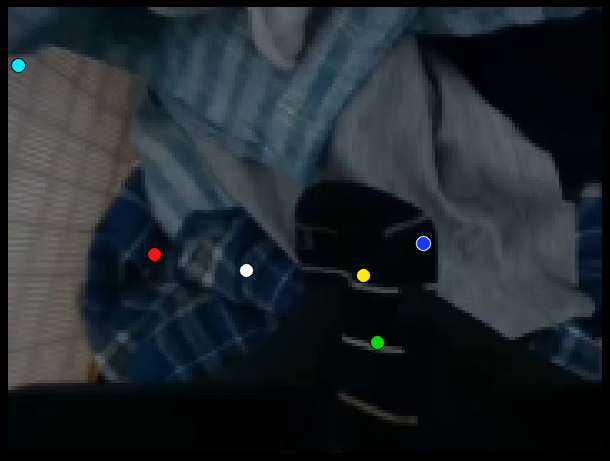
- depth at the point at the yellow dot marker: 0.117 metres
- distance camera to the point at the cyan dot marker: 0.185 metres
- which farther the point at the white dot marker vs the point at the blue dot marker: the point at the white dot marker
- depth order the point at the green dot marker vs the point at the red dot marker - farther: the point at the red dot marker
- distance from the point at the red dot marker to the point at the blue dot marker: 0.152 metres
